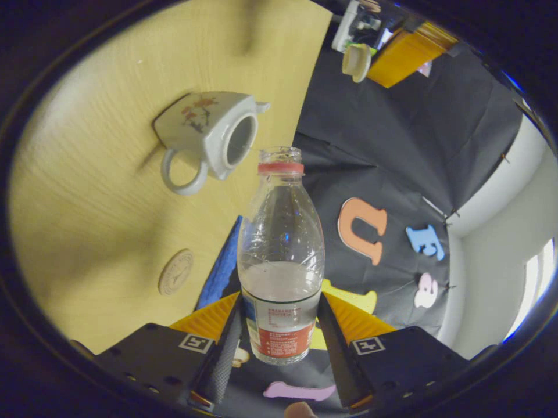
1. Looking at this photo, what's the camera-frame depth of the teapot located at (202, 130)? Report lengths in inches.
I'd say 2.9 in.
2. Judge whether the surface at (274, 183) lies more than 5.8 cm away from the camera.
Yes.
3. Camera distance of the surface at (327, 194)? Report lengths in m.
That's 0.744 m.
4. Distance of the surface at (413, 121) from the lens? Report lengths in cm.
It's roughly 73.3 cm from the lens.
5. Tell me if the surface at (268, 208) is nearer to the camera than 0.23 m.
Yes.
